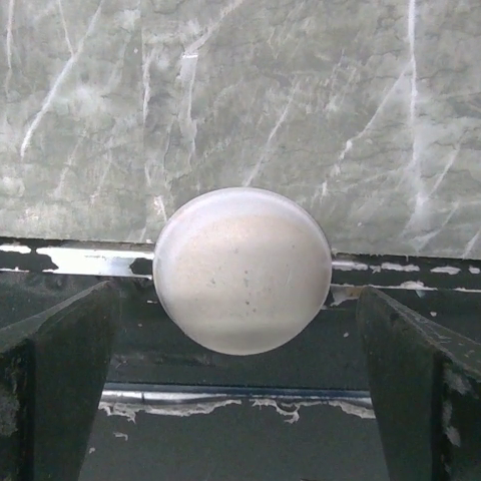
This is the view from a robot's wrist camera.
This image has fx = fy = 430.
Give the straight-line distance between the white round dome and the tool tip. Roughly is fine. -> 20 millimeters
